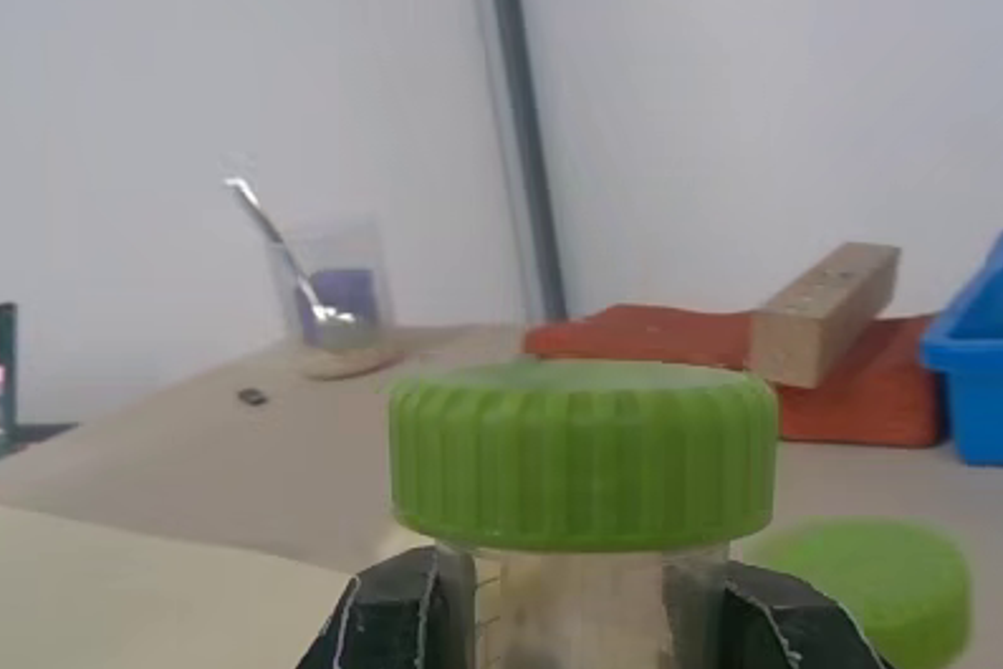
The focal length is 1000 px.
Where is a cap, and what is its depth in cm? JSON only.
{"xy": [519, 455], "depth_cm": 7.4}
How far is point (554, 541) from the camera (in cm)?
7.4
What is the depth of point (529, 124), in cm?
101.5
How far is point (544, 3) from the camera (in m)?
0.970
